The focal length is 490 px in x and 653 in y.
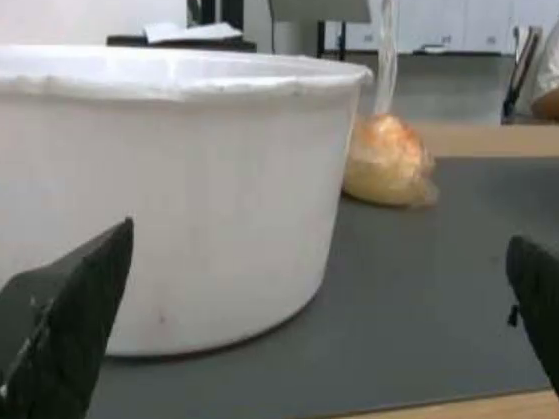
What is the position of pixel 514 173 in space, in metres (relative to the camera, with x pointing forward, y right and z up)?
(0.596, 0.288, 0.033)

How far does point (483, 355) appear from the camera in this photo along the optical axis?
0.254m

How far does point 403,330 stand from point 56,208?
184 mm

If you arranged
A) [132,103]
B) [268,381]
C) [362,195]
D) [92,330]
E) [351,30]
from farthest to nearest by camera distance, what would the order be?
[351,30]
[362,195]
[268,381]
[132,103]
[92,330]

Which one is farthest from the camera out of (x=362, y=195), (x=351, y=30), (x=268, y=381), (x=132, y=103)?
(x=351, y=30)

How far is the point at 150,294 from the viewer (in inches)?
8.67

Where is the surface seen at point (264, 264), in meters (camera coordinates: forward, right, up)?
(0.241, -0.007, -0.021)

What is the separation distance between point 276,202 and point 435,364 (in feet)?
0.340

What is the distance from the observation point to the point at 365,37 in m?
2.896

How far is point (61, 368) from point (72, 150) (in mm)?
112

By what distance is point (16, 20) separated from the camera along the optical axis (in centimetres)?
73.7

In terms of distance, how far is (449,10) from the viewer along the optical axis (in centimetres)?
298.6

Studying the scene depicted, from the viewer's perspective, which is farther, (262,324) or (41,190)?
(262,324)

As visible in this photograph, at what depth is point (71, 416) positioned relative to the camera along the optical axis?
97 millimetres

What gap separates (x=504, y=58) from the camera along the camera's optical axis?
128.96 inches

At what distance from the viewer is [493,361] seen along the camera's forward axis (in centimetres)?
25.1

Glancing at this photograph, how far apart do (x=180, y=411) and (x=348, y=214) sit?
25.0cm

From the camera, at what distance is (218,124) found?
0.666 ft

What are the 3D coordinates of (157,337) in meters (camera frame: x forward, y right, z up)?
(0.230, -0.058, -0.046)

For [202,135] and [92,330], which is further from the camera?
[202,135]

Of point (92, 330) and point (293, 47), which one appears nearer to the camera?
point (92, 330)

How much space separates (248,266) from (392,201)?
232mm

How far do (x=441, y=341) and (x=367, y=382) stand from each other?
0.057 metres
